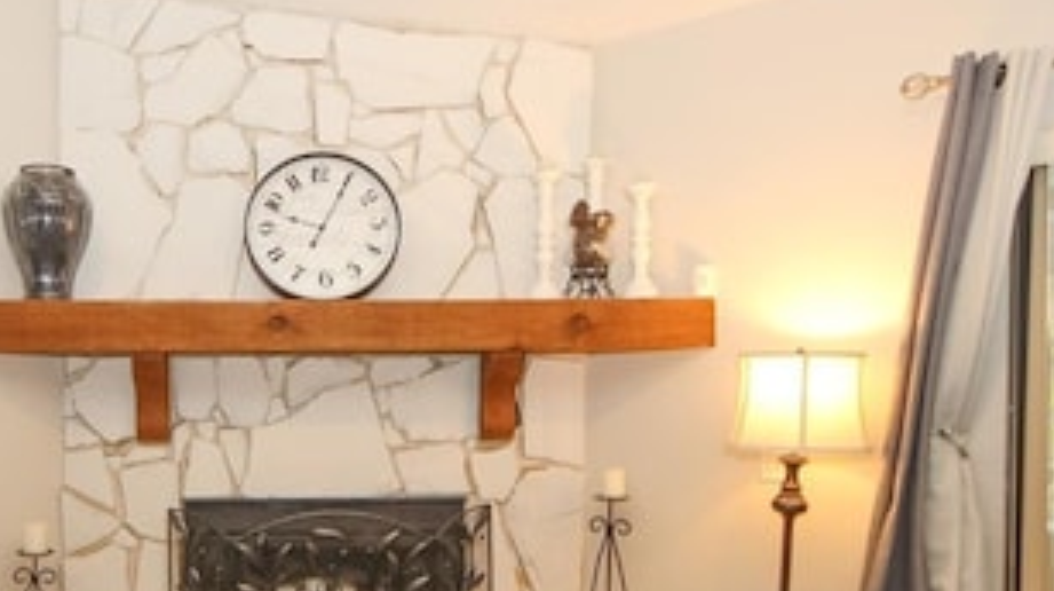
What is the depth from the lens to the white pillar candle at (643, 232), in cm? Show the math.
Opposite edges: (643, 181), (643, 297)
True span across the view ≈ 36.0 cm
Span in the image = 297 - 181 = 116 px
Focal length ≈ 1050 px
Depth = focal length * true span / span in the image = 1050 * 36.0 / 116 = 325.9 cm
